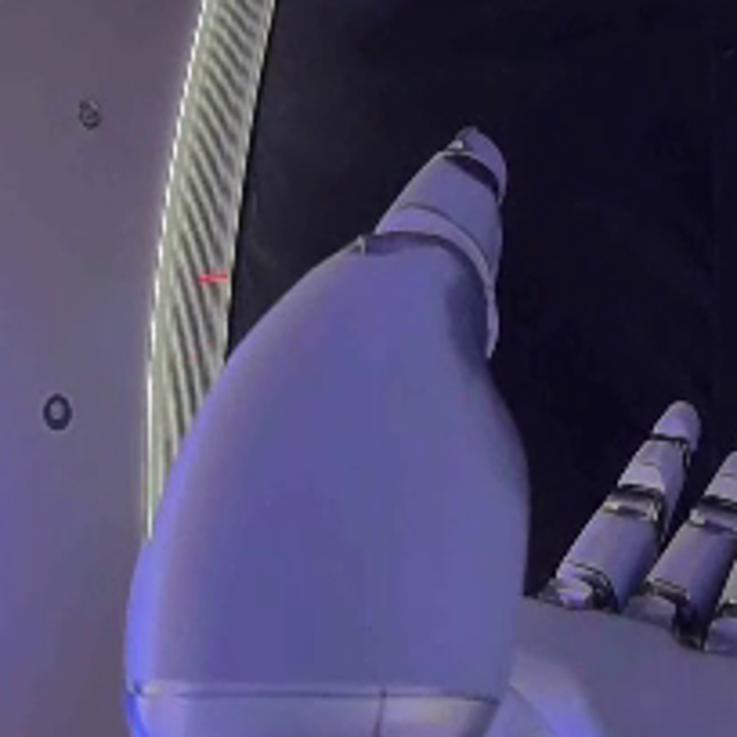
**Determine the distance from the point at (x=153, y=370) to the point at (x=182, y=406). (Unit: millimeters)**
105 millimeters

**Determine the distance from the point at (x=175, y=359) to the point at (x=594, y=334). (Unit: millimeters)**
1066 millimeters

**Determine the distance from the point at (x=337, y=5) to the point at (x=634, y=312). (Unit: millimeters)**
826 millimeters

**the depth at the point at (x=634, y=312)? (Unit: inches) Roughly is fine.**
18 inches

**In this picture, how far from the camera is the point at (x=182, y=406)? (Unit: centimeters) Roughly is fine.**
126 centimeters

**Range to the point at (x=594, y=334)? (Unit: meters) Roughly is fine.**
0.50 meters

